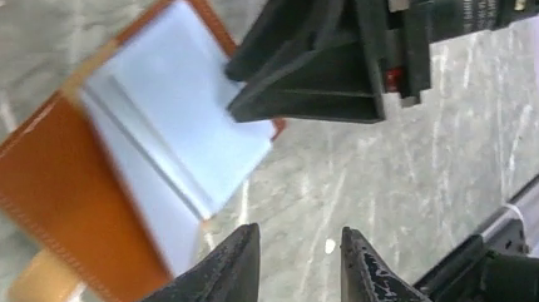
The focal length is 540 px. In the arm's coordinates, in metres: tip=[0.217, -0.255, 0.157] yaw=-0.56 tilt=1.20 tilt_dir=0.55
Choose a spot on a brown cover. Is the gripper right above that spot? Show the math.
Brown cover: at (48, 179)
Spot straight below the gripper: (87, 231)
Offset right in the image ≈ -0.017 m
Offset up in the image ≈ 0.021 m
Image right, in the arm's axes = (cos(yaw), sin(yaw)) = (cos(-0.56), sin(-0.56)) = (0.847, -0.531)
Image up, in the arm's axes = (-sin(yaw), cos(yaw)) = (0.531, 0.847)
Move = offset right * image right + offset up * image up = -0.017 * (0.847, -0.531) + 0.021 * (0.531, 0.847) = (-0.003, 0.027) m
Target = tip + move = (0.217, -0.255) + (-0.003, 0.027) = (0.214, -0.228) m
Length of the move = sqrt((-0.003)^2 + 0.027^2) = 0.027 m
Lined up (within 0.02 m)? 0.027 >= 0.02, so no
